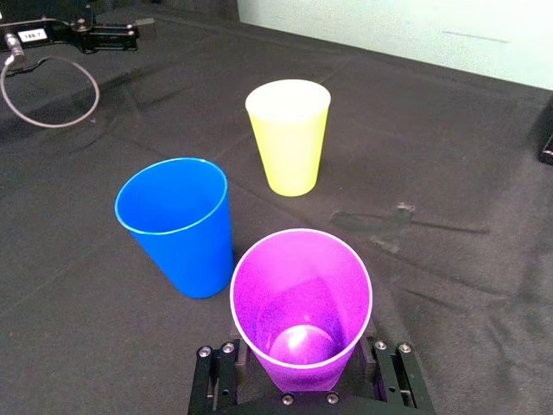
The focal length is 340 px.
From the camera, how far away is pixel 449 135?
0.351 metres

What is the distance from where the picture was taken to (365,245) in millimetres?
260

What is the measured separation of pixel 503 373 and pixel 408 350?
8.9cm

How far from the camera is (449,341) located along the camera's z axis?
206 mm

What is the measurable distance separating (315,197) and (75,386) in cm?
21.7

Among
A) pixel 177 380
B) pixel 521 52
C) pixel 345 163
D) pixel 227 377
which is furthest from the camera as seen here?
pixel 521 52

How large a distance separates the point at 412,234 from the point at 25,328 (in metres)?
0.286

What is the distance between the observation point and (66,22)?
317 millimetres

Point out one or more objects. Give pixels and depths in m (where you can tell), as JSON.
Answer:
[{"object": "yellow-green cup", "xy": [287, 138], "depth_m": 0.249}, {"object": "purple cup", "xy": [301, 303], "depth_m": 0.189}, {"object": "blue cup", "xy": [176, 229]}]

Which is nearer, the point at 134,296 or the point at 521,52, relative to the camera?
the point at 134,296

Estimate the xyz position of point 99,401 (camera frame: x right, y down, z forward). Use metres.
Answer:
(-0.104, 0.109, 0.195)

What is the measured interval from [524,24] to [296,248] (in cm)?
68.2

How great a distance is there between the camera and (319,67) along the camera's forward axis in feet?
1.586

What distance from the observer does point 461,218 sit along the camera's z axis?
27.3 centimetres

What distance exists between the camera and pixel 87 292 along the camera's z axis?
0.247 meters

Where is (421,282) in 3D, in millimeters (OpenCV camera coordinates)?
(98, 48, 235)

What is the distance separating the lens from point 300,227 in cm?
27.7

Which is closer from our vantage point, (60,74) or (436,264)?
(436,264)
